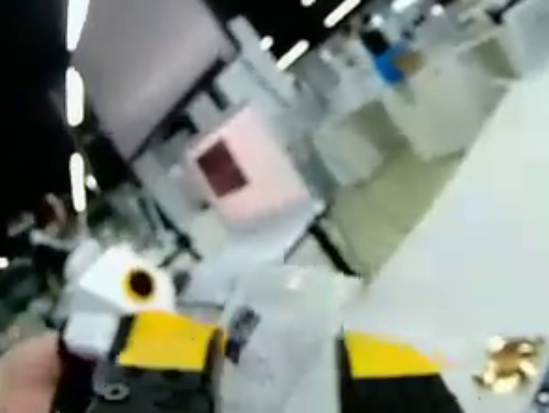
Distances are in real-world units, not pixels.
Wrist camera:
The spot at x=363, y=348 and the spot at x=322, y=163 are 397.7cm apart.
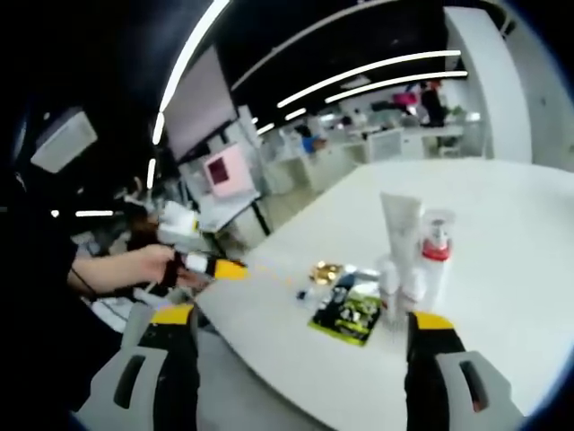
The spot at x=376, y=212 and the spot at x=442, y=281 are 41.0cm apart.
